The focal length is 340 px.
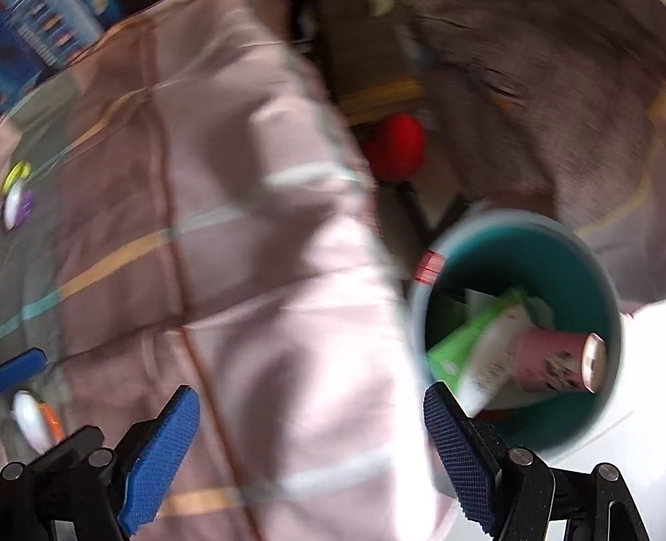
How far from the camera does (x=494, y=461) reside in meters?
0.069

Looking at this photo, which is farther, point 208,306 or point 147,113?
point 147,113

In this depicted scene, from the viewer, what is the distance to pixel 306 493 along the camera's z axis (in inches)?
6.90

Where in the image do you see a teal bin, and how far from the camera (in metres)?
(571,260), 0.293 metres

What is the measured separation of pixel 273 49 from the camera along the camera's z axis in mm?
268

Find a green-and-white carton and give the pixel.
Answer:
[477, 343]

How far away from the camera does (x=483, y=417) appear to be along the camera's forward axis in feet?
1.067

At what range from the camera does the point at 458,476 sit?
79 millimetres

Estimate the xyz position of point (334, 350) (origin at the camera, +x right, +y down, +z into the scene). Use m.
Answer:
(0.001, 0.047, 0.198)

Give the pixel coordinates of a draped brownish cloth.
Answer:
[565,56]

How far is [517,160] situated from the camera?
294 mm

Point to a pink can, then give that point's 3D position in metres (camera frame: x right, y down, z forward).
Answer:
(554, 359), at (0.214, 0.079, 0.266)

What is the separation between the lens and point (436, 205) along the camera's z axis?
2.490 ft

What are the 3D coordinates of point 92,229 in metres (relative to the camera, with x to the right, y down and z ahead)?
(-0.226, -0.044, 0.263)

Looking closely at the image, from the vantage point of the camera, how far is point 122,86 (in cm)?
32.9

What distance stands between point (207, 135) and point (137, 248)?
11.4cm

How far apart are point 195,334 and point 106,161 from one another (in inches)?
9.24

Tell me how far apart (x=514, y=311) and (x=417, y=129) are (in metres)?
0.497

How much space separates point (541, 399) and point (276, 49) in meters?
0.455

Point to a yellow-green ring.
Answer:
(14, 174)

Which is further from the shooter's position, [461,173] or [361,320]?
[461,173]

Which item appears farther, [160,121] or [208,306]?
[160,121]
